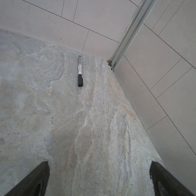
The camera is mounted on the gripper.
You point straight at the black marker at column 80, row 71 after moving 66 millimeters left and 14 millimeters up.
From the viewpoint of this photo, the black marker at column 80, row 71 is 329 millimeters away.
